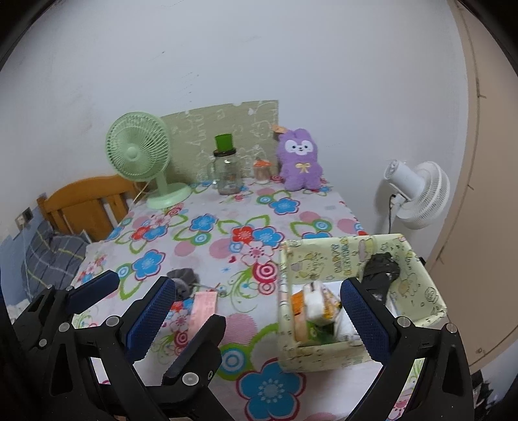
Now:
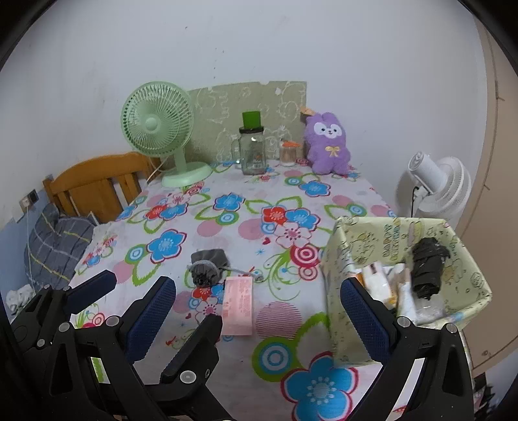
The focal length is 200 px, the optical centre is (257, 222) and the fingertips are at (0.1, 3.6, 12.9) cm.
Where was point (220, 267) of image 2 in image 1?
[190, 284]
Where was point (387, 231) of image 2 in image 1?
[334, 250]
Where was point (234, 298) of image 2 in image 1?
[200, 310]
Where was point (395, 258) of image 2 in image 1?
[349, 273]
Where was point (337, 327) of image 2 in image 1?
[284, 338]
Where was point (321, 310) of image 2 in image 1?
[275, 321]
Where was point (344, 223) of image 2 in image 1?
[288, 246]
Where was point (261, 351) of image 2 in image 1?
[220, 355]
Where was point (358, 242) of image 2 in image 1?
[306, 261]
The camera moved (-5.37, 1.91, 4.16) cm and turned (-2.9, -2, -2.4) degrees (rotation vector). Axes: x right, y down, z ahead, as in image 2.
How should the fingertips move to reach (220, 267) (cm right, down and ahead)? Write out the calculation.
In image 1: (190, 284)
Lens distortion: too large to triangulate
Depth by eye ≈ 29.3 cm
Right of the camera ≈ -5.6 cm
Down from the camera ≈ 6.9 cm
Offset = (right, down, depth) - fingertips = (-5.6, 6.9, 29.3) - (0.1, 3.6, 12.9) = (-5.7, 3.3, 16.4) cm
Between the fingers? no
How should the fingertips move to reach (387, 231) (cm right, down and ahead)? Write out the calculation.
In image 1: (334, 250)
Lens distortion: too large to triangulate
Depth by eye ≈ 22.1 cm
Right of the camera ≈ 17.0 cm
Down from the camera ≈ 1.2 cm
Offset = (right, down, depth) - fingertips = (17.0, 1.2, 22.1) - (0.1, 3.6, 12.9) = (16.9, -2.4, 9.2) cm
Between the fingers? no
